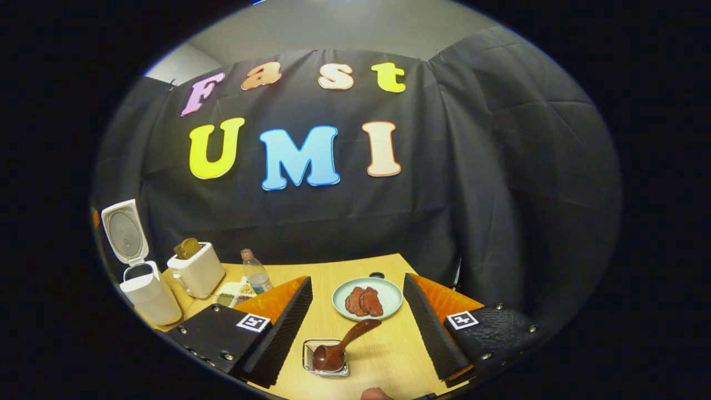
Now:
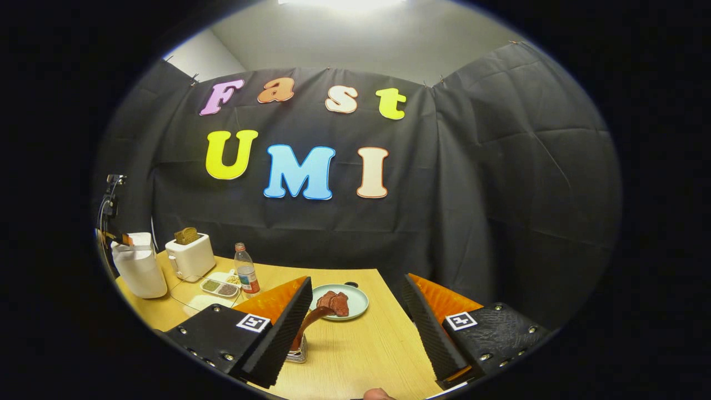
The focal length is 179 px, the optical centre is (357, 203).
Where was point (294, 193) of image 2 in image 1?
[297, 181]
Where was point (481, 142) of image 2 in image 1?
[492, 111]
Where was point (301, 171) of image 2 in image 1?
[302, 155]
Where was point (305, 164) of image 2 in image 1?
[305, 147]
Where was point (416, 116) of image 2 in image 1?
[418, 88]
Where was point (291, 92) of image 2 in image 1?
[278, 74]
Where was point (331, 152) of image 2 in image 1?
[332, 131]
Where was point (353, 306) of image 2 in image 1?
[385, 301]
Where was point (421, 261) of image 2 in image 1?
[445, 240]
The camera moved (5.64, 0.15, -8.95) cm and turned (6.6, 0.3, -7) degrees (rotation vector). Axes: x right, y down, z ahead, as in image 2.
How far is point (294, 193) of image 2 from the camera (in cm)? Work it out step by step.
Match in image 1: (297, 181)
Lens distortion: small
With the camera's turn undone = (297, 181) rotated by (-6.6, -0.3, 7) degrees = (298, 195)
Disparity in x = 298 − 294 = 4 px, too small to triangulate
Depth ≈ 84.3 cm
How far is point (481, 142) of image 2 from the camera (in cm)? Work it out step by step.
Match in image 1: (492, 111)
Lens distortion: too large to triangulate
Depth ≈ 65.5 cm
